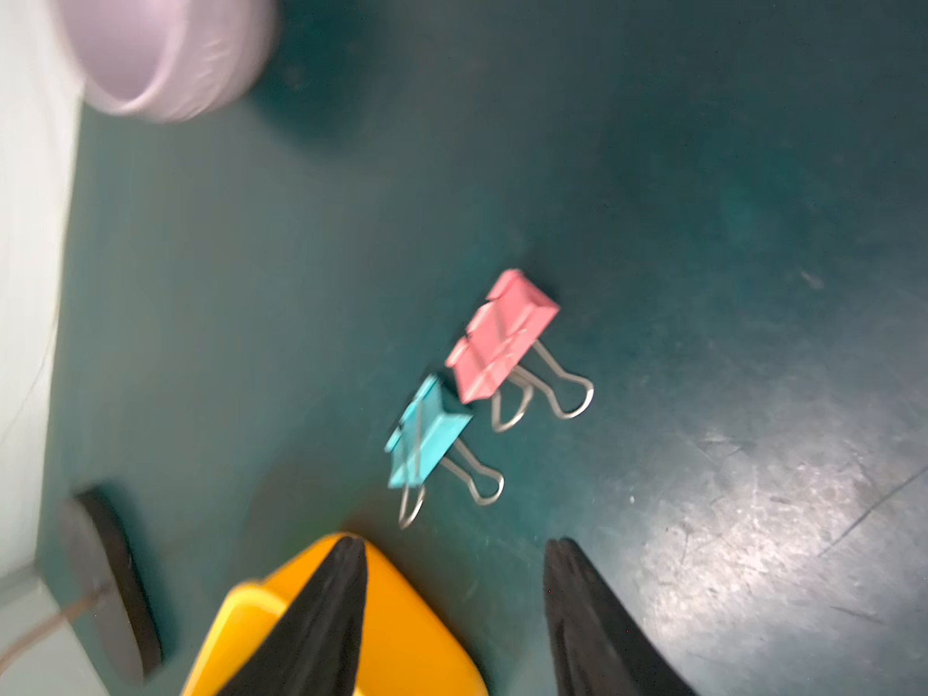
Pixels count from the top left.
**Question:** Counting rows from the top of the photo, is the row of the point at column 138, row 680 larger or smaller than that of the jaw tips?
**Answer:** Larger.

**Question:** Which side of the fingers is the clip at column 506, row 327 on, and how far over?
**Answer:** 1.1 in to the right.

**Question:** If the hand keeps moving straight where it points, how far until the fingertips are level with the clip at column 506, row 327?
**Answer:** 3.7 in.

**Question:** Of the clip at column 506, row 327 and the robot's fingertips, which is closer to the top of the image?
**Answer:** The clip at column 506, row 327.

